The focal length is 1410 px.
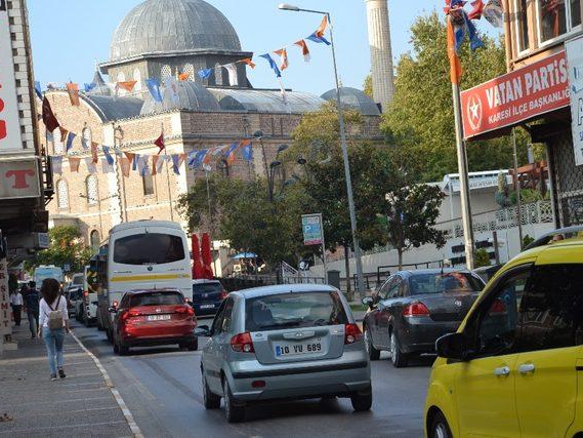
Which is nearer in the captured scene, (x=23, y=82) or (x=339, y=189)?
(x=23, y=82)

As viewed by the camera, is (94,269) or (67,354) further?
(94,269)

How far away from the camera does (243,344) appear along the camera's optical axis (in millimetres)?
14843

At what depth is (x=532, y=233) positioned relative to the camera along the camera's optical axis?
197 feet

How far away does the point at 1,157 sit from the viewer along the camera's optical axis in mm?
33639

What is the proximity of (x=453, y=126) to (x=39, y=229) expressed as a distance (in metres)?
25.8

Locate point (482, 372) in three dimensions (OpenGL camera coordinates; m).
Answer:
(1.15, -0.93, -8.57)

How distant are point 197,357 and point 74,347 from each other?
843 cm

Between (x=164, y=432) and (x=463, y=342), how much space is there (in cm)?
650

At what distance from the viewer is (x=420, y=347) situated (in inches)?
791

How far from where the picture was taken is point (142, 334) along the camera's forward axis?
30.8 m

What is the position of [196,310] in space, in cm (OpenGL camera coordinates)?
(-355, -339, -5262)

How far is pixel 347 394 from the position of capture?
593 inches

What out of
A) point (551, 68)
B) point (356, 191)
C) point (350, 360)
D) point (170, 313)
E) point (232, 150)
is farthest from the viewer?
point (232, 150)

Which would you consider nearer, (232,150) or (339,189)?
(339,189)

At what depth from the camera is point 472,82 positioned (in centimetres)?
7828

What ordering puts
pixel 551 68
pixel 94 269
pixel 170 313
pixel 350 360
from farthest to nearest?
1. pixel 94 269
2. pixel 170 313
3. pixel 551 68
4. pixel 350 360

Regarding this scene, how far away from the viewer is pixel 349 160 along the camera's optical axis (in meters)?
60.4

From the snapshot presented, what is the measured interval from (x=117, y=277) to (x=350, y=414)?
83.8 ft

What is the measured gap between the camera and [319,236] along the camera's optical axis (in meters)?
44.7

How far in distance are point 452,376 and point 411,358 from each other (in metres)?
13.3

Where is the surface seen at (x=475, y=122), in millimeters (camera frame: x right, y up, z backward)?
(3434, 1793, -26337)

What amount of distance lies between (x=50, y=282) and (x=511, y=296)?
15881 mm
